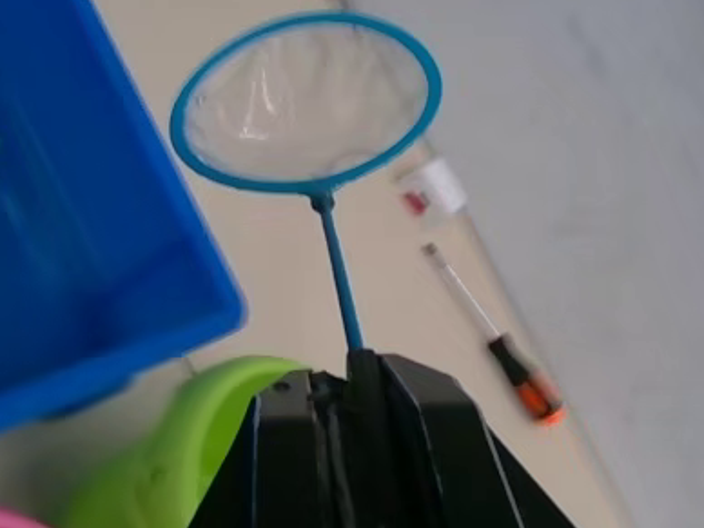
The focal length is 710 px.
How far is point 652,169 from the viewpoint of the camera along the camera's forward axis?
56.3 cm

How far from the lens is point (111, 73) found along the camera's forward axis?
263 millimetres

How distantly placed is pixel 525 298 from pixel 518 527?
23.82 inches

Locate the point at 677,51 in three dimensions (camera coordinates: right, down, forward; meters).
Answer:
(0.230, -0.149, 0.532)

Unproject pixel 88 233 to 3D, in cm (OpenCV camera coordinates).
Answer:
(-11.2, -1.3, 29.4)

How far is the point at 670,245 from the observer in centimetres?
57.3

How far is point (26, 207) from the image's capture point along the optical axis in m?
0.302

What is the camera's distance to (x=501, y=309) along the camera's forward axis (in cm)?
64.1

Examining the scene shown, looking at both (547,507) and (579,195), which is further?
(579,195)

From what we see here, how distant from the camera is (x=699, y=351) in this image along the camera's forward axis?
588 millimetres

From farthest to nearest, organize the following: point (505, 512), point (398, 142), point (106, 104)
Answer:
point (106, 104), point (398, 142), point (505, 512)

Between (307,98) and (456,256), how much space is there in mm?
430

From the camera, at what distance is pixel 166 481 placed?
20.8 centimetres

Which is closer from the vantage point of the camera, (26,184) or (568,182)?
(26,184)

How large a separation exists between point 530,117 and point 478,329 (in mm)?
178

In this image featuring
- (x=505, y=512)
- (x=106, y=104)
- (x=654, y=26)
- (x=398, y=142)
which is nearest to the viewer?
(x=505, y=512)

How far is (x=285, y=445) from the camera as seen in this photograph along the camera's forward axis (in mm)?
68

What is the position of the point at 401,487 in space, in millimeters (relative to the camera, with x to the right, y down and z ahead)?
(5, 22, 70)

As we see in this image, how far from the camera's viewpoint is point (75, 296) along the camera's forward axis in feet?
0.977

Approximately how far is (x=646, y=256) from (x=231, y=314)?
43.5cm
